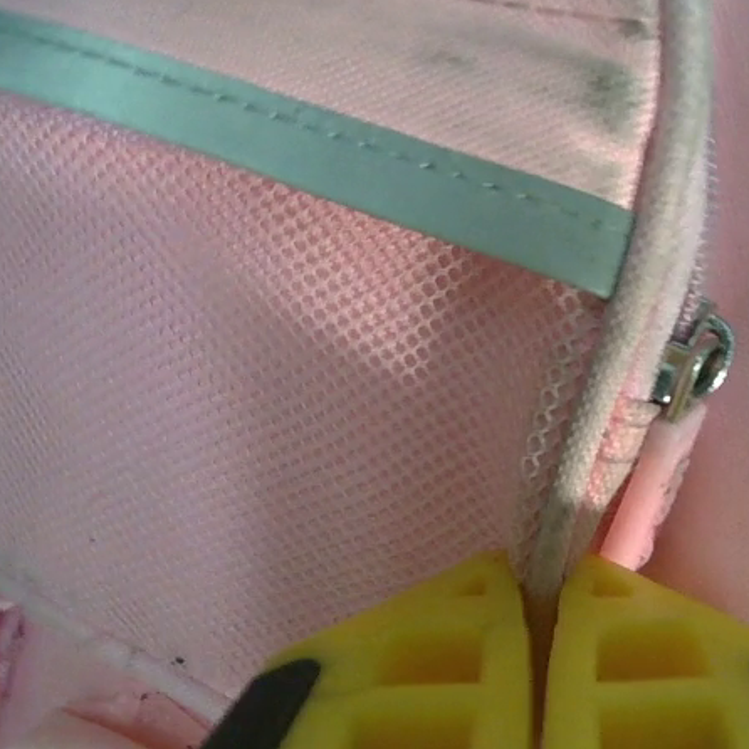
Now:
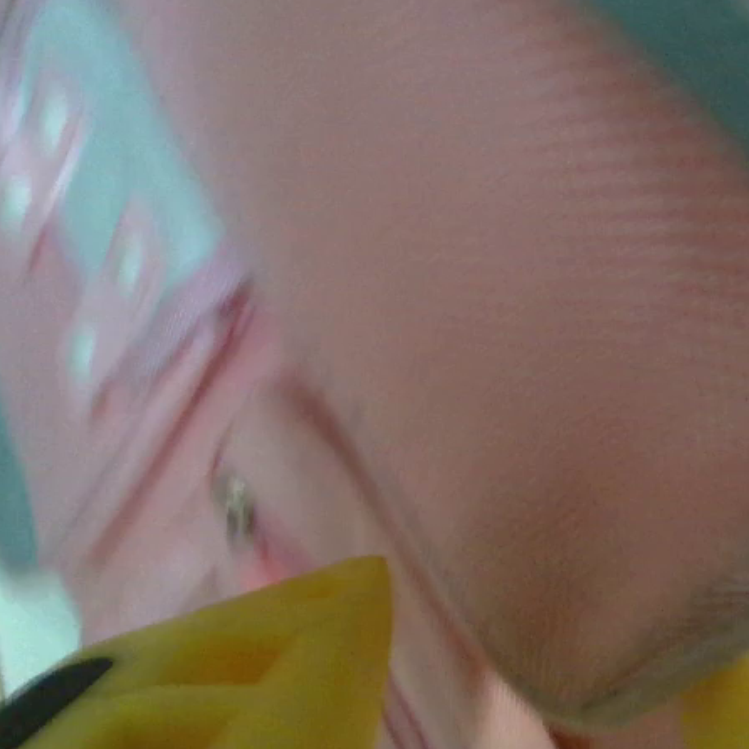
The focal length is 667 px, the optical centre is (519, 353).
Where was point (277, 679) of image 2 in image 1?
on the gripper
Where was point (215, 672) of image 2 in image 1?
on the gripper
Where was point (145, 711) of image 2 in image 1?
on the gripper
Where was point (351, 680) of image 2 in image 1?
on the gripper
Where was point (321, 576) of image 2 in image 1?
on the gripper
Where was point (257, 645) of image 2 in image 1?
on the gripper
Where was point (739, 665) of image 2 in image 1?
on the gripper
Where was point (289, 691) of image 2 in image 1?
on the gripper
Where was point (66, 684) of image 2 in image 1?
on the gripper
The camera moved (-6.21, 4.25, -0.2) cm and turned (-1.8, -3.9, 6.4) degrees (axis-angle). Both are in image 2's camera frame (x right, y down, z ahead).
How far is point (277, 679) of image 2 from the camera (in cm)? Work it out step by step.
In image 1: it moves with the camera, so can't triangulate
Depth ≈ 6.2 cm
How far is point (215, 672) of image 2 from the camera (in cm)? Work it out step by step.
In image 1: it moves with the camera, so can't triangulate
Depth ≈ 6.6 cm
